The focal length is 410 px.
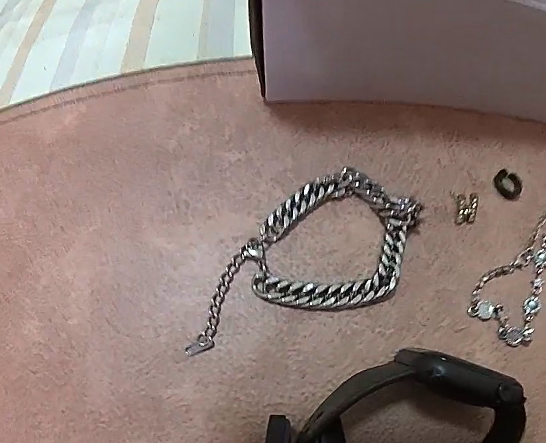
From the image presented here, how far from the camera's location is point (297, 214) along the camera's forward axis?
15.4 cm

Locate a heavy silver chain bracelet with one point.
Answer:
(332, 242)

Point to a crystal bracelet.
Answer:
(524,269)

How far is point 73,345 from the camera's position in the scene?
136mm

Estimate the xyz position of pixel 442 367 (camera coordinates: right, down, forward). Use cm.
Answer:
(4.8, 3.9, 10.2)

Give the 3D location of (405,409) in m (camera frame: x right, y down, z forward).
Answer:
(0.046, 0.063, 0.123)

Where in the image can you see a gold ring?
(466, 207)

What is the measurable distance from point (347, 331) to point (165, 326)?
6.5cm

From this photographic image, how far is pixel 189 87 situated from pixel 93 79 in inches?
2.22

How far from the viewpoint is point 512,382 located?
0.10m

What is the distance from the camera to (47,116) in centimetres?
18.4

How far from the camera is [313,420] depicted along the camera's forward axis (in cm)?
10.6

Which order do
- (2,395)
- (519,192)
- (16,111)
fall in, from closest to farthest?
(2,395) → (519,192) → (16,111)

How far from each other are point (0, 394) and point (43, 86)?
159 mm

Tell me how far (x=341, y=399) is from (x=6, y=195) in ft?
0.57

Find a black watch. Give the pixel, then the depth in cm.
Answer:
[458, 385], 10.1 cm

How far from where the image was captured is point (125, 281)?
145mm

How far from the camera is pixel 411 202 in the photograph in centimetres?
15.4

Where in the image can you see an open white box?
(431, 50)

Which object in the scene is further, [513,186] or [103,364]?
[513,186]

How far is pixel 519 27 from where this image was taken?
125 millimetres

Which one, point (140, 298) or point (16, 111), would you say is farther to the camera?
point (16, 111)
